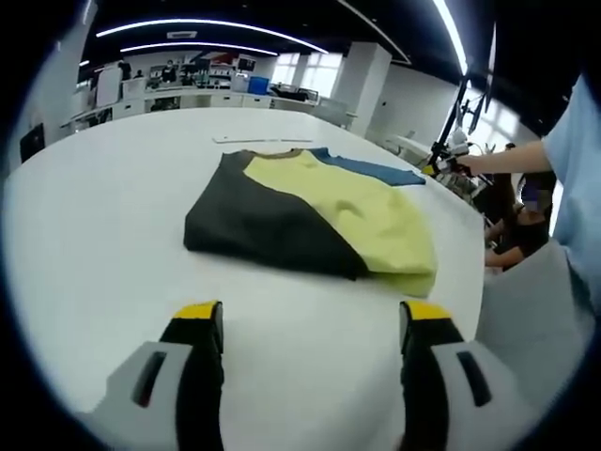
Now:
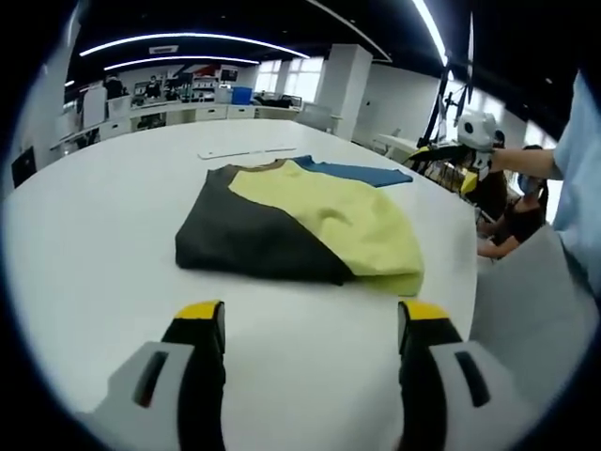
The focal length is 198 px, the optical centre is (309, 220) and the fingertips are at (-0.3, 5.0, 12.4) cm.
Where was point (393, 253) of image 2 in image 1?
[409, 251]
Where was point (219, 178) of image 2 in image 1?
[234, 163]
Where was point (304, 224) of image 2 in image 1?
[322, 214]
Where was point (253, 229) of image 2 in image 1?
[268, 215]
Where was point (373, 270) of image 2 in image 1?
[388, 266]
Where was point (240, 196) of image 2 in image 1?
[256, 182]
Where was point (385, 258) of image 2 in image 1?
[401, 256]
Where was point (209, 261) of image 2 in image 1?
[220, 245]
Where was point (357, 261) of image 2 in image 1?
[373, 256]
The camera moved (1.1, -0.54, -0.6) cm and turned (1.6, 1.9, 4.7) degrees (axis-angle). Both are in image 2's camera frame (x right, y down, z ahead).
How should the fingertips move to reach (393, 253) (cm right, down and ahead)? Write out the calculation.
In image 1: (409, 251)
Lens distortion: too large to triangulate
Depth ≈ 19.8 cm
Right of the camera ≈ 9.1 cm
Down from the camera ≈ 3.5 cm
From the fingertips = (right, down, depth) - fingertips = (9.1, 3.5, 19.8) - (-0.3, 5.0, 12.4) = (9.4, -1.5, 7.4) cm
Between the fingers? no
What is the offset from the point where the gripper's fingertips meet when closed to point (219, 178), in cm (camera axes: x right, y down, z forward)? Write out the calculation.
In image 1: (234, 163)
Lens distortion: small
Without the rotation = (234, 163) rotated by (-1.6, -1.9, -4.7) degrees = (223, 175)
Parallax in x = 223 - 219 = 4 px, too small to triangulate
Depth ≈ 30.8 cm
Right of the camera ≈ -15.4 cm
Down from the camera ≈ -7.1 cm
From the fingertips = (right, down, depth) - fingertips = (-15.4, -7.1, 30.8) - (-0.3, 5.0, 12.4) = (-15.1, -12.1, 18.4) cm
Between the fingers? no
